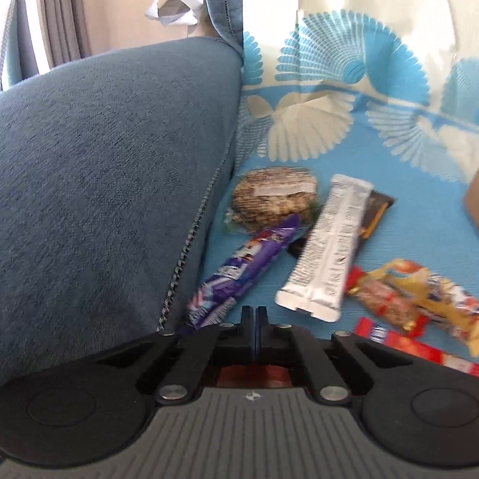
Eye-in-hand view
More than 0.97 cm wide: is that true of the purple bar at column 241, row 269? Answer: Yes
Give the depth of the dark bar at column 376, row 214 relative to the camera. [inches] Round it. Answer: 9 in
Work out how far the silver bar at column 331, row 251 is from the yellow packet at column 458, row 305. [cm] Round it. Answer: 10 cm
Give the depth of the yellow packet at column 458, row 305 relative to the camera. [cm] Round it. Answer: 14 cm
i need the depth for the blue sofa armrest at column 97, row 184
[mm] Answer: 94 mm
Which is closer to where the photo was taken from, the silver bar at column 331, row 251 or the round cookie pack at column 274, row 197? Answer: The silver bar
